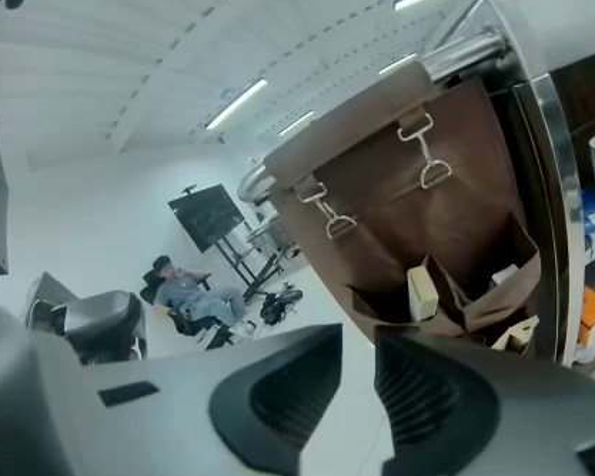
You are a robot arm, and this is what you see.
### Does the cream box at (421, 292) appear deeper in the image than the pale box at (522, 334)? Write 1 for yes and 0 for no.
0

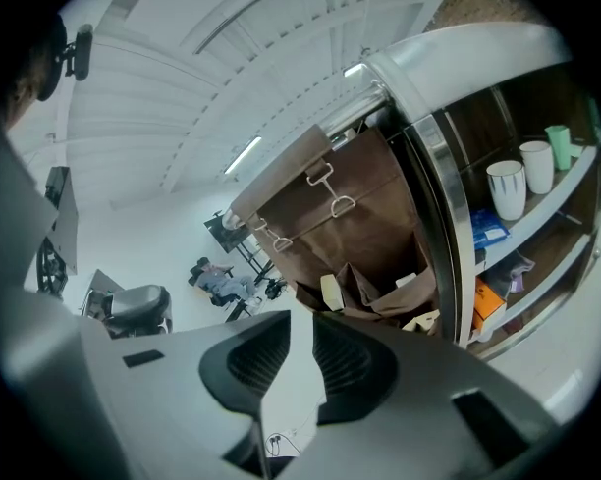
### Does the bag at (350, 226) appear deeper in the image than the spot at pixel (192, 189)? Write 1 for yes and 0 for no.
0

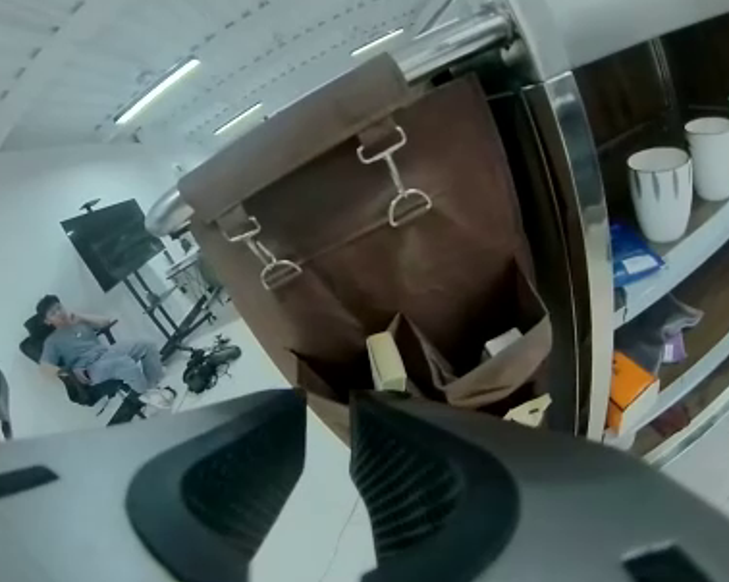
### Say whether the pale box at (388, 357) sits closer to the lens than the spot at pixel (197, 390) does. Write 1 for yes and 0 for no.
1

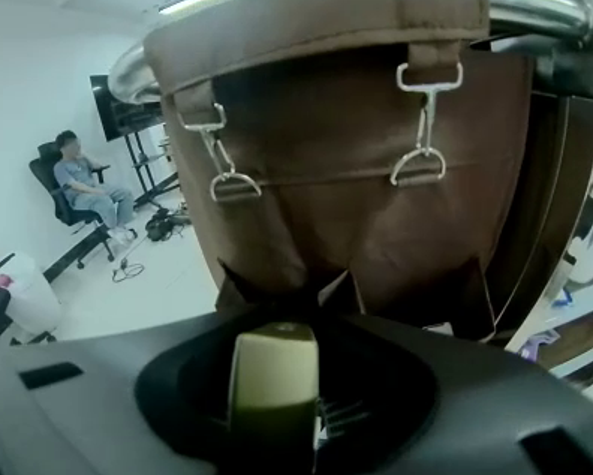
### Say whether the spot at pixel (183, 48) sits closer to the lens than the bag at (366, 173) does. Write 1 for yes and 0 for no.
1

